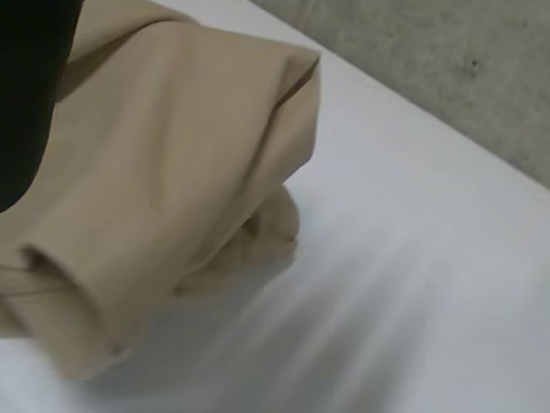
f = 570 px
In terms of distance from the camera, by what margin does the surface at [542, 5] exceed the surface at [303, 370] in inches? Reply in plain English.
Estimated 10.0 in.
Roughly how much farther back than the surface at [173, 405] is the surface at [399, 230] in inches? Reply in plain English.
Depth difference is 6.7 in.
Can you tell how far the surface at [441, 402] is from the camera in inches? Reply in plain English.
It's roughly 12.2 in from the lens.
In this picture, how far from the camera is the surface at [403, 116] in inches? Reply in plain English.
Maybe 24.1 in.
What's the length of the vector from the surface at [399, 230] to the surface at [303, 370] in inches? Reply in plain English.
roughly 6.5 in
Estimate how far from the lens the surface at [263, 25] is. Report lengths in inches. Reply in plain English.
Roughly 26.5 in.
